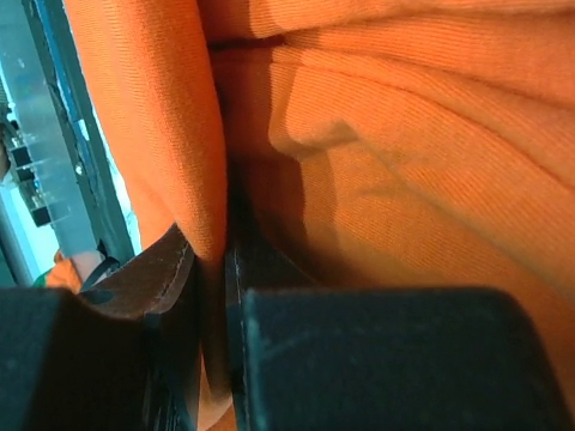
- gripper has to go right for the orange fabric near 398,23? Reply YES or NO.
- YES
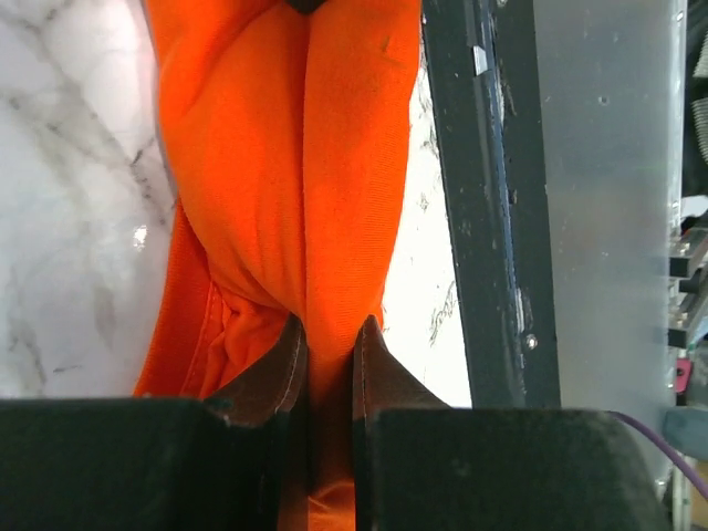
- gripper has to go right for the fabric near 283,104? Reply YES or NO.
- NO
